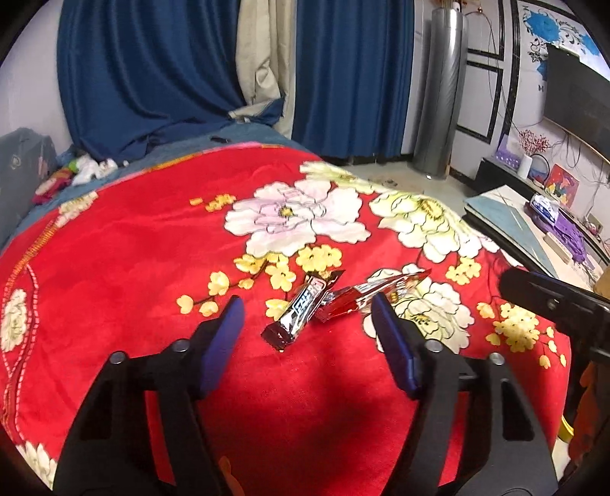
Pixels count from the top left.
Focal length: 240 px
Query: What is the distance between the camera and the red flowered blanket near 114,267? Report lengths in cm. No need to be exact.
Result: About 19 centimetres
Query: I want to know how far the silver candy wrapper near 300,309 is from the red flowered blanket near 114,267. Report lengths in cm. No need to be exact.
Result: About 20 centimetres
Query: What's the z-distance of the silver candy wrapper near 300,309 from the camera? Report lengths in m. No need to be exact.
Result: About 0.17 metres
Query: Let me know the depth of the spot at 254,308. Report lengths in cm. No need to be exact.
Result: About 18 centimetres
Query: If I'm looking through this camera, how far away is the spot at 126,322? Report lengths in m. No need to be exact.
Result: About 0.14 metres
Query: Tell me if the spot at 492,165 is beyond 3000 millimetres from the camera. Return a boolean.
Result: False
